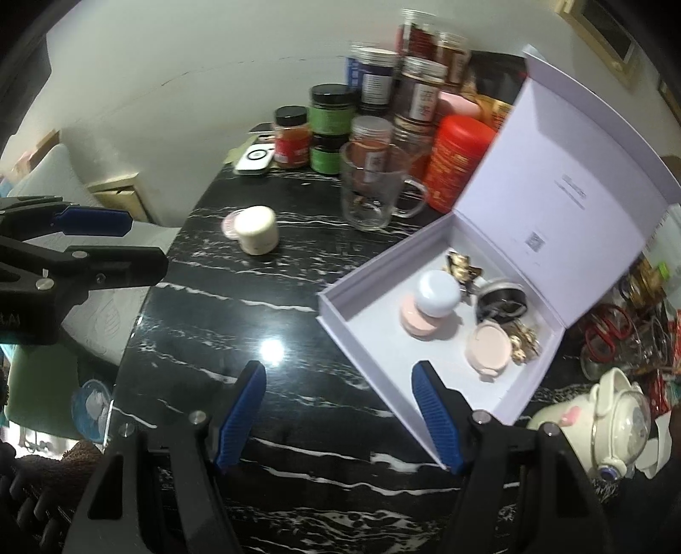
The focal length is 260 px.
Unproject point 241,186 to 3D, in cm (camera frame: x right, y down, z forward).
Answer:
(-16.8, -16.4, 38.4)

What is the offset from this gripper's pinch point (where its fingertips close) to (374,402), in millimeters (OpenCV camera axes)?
(29, 75, 99)

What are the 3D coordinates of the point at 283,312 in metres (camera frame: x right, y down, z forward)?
(-0.064, 0.029, 0.273)

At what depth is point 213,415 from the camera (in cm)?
7.0

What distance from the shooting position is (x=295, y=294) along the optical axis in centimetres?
28.5

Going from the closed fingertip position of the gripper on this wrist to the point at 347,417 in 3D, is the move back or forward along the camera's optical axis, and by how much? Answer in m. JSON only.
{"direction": "forward", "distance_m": 0.090}

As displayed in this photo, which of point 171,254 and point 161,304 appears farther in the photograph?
point 171,254

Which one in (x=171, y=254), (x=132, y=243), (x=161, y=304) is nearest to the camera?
(x=161, y=304)

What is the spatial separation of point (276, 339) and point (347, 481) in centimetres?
16.0

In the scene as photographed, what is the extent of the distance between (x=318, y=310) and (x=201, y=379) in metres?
0.148

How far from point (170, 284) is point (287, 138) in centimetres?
27.5

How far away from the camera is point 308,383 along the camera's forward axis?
0.769 ft

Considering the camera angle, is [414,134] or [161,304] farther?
[414,134]

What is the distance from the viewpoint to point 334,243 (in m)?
0.328

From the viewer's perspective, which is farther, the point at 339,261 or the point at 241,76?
the point at 241,76

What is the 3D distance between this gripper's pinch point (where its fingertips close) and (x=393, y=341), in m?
0.144

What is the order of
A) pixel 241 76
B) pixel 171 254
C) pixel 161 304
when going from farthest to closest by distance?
pixel 241 76 → pixel 171 254 → pixel 161 304

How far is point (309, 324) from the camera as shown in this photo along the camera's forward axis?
0.877 ft

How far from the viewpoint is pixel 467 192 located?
275 mm

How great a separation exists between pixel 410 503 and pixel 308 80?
627 millimetres

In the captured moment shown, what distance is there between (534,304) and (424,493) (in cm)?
24.3

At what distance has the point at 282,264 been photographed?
30.6 centimetres

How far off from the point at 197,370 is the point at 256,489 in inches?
5.34

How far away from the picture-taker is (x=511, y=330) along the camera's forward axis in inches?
9.93

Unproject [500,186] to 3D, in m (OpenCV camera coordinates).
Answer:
(0.179, -0.112, 0.239)

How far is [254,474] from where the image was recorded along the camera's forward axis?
18.1cm

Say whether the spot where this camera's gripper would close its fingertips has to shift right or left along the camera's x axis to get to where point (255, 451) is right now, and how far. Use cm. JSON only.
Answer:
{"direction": "left", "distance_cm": 8.3}
